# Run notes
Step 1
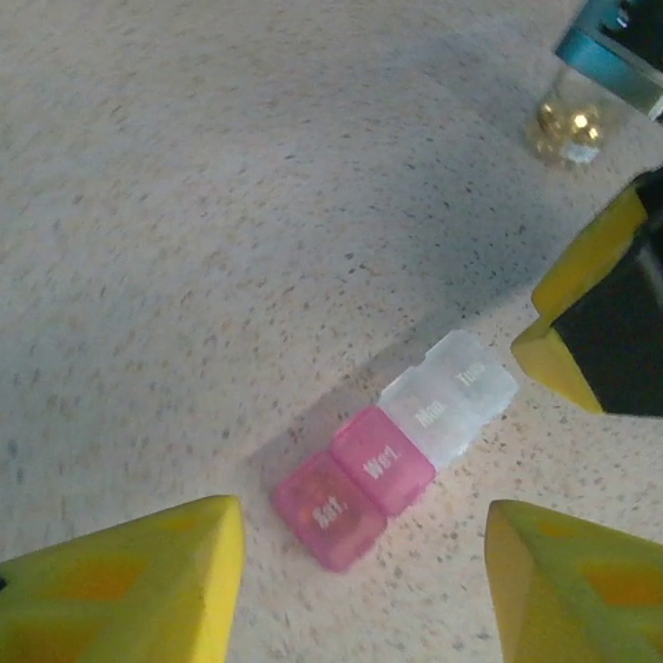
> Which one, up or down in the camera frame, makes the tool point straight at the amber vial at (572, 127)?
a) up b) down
a)
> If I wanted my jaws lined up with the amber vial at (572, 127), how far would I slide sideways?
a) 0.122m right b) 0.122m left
a)
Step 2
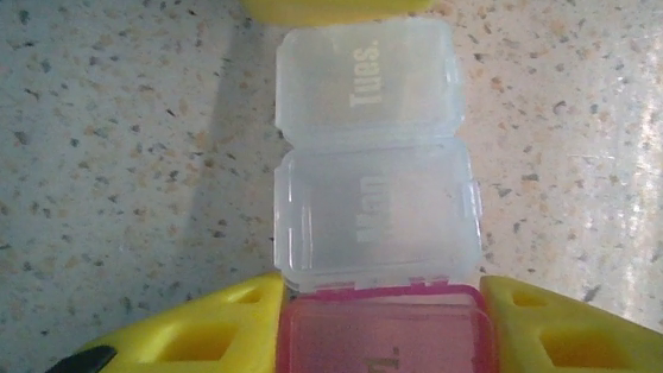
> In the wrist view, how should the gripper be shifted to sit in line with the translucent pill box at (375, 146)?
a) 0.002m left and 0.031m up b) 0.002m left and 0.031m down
a)
